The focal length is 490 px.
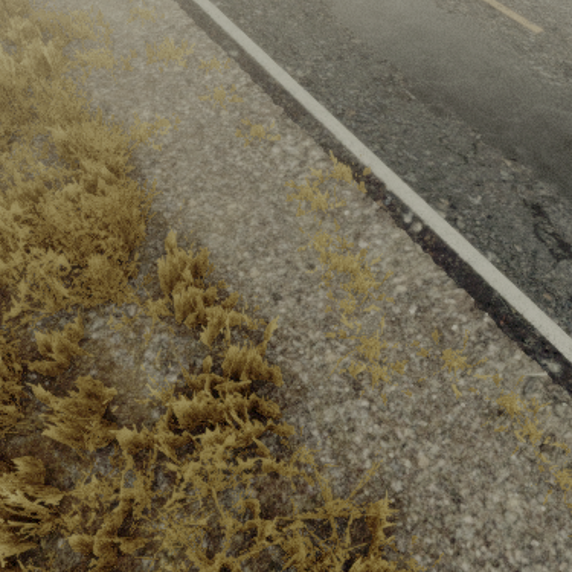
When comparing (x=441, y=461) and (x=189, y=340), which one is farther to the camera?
(x=189, y=340)

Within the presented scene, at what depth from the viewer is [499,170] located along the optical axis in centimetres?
482

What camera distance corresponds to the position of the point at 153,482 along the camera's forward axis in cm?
322

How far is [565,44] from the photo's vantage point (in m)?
6.25

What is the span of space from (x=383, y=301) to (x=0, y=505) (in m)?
2.92

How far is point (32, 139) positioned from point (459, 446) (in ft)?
15.9

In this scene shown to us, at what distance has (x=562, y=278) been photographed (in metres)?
4.08

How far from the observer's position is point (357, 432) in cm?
343

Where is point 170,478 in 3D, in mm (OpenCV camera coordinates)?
(-738, 1247, 3233)

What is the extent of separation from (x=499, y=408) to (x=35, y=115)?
528 cm

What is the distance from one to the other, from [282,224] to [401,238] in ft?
3.65

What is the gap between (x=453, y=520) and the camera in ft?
10.2

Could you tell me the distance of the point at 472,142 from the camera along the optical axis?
5044mm

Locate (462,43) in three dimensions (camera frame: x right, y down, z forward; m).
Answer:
(2.30, -3.13, 6.14)

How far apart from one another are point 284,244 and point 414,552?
8.54ft

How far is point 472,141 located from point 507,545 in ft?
12.6

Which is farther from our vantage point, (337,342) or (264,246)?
(264,246)

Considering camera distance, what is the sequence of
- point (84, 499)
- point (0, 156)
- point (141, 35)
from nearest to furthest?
point (84, 499) < point (0, 156) < point (141, 35)

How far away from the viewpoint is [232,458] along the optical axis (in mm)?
3310

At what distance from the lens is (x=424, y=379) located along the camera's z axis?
12.1ft

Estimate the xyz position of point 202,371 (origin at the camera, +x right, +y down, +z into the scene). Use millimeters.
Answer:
(-606, 631, 3669)

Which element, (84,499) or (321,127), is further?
(321,127)

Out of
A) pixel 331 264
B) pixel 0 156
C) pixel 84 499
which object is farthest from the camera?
pixel 0 156
